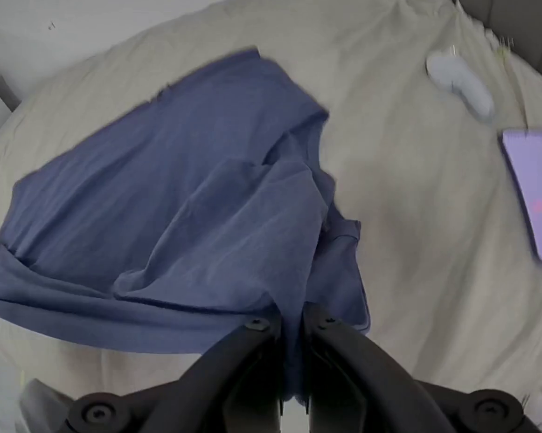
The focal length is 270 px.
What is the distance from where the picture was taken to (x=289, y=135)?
0.285 metres

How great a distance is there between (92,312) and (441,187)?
0.362m

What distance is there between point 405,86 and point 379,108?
0.060 meters

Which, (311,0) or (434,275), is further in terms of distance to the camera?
(311,0)

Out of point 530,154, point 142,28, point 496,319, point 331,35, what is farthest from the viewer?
point 142,28

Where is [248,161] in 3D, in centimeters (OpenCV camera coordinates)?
(-2.4, -5.7, 27.5)

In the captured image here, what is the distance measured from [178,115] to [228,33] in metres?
0.312

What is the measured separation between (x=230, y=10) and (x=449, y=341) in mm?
910

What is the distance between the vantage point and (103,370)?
0.221 meters

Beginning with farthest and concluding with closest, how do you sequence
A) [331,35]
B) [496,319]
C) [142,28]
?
[142,28] > [331,35] > [496,319]

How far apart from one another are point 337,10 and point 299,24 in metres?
0.109

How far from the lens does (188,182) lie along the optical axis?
0.295m

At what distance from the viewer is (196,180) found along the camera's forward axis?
0.292 m

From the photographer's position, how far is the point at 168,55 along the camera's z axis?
0.537m

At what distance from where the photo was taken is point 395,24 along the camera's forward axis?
368mm

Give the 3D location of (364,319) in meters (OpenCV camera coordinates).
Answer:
(0.069, 0.079, 0.184)

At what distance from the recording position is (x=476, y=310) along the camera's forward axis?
6.35 inches

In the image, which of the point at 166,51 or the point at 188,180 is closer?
the point at 188,180

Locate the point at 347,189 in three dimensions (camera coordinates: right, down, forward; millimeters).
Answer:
(74, -26, 248)

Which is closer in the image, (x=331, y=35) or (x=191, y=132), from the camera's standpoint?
(x=191, y=132)

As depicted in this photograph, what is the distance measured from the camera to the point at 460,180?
0.710 feet

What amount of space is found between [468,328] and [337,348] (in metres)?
0.165

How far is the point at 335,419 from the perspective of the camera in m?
0.071
